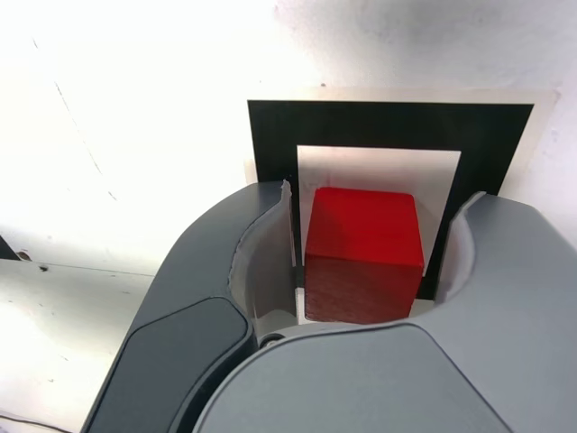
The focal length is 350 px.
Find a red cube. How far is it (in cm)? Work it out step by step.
Pixel: (363, 254)
Opposite edges: (306, 252), (423, 260)
Size in the image = √((423 − 306)² + (260 − 252)²) = 117 px
Real size ≈ 3.8 cm
Distance = focal length × real size / size in the image = 350 × 3.8 / 117 = 11.4 cm
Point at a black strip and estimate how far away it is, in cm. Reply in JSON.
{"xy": [485, 131], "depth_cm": 12.2}
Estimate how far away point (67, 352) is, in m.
0.312
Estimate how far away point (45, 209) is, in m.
0.190
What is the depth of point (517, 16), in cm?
10.0
